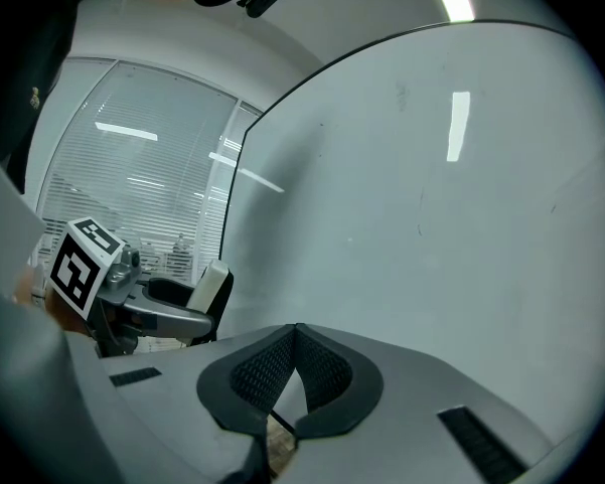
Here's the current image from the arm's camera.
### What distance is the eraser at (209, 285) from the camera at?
6.1 in.

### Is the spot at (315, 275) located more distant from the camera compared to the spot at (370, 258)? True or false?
True.

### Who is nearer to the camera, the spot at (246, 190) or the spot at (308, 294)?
The spot at (308, 294).

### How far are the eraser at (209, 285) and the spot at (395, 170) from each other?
10.2 in.

